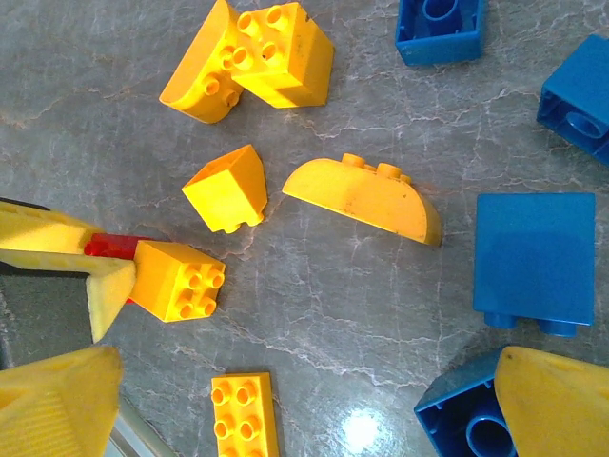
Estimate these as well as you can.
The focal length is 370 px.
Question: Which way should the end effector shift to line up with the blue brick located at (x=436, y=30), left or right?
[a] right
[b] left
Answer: a

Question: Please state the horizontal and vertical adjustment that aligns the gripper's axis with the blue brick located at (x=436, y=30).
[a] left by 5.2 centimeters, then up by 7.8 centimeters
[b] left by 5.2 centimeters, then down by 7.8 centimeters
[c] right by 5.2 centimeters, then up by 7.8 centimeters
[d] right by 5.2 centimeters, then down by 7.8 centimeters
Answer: c

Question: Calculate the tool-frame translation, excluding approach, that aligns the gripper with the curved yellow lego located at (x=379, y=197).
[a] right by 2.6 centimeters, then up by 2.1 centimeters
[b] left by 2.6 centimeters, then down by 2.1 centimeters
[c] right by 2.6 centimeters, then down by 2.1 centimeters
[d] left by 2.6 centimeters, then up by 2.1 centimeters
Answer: a

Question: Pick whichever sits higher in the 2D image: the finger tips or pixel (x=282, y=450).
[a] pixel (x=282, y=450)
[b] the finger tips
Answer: b

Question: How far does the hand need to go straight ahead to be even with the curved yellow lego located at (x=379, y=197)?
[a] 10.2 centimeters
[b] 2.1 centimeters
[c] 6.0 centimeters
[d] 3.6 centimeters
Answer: c

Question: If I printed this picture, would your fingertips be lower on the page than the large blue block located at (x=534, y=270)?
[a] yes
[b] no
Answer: a

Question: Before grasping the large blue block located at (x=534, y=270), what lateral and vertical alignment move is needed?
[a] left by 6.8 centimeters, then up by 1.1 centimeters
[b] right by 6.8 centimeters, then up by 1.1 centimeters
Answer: b

